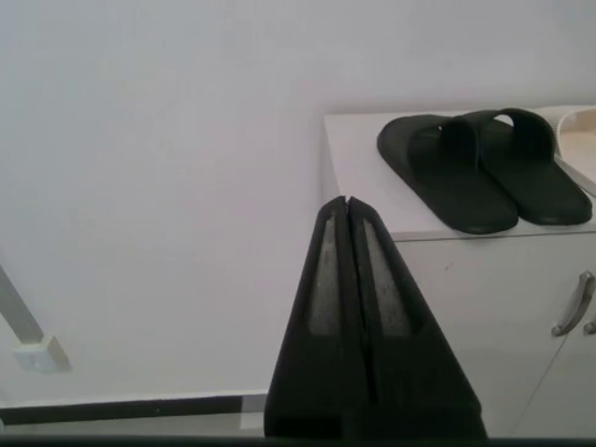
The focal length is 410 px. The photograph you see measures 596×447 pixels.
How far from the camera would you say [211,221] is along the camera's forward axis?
566 mm

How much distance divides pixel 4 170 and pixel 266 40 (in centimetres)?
35.9

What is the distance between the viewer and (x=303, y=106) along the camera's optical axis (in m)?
0.48

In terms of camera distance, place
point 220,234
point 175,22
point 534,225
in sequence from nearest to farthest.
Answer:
point 534,225 < point 175,22 < point 220,234

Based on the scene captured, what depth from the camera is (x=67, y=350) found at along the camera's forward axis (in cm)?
70.2

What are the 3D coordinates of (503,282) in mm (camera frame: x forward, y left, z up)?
(325, -168, -48)

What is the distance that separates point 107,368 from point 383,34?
0.70m

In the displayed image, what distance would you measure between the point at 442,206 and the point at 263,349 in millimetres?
522

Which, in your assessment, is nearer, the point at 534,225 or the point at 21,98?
the point at 534,225

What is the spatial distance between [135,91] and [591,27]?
20.81 inches

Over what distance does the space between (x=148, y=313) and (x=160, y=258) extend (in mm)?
119

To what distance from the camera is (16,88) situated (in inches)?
17.91

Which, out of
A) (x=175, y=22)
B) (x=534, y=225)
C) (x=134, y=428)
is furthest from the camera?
(x=134, y=428)

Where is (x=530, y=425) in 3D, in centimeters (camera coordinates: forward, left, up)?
(48.2, -28.7, -24.9)

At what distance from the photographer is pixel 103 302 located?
0.64 meters

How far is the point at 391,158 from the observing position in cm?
35.5

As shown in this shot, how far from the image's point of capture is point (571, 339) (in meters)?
0.38

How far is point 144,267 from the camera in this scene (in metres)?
0.60

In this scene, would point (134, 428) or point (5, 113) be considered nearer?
point (5, 113)

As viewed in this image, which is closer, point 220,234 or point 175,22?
point 175,22

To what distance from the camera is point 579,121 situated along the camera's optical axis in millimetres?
389

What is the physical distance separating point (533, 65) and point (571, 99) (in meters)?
0.08

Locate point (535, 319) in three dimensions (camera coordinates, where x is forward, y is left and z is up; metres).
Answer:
(0.357, -0.216, -0.088)
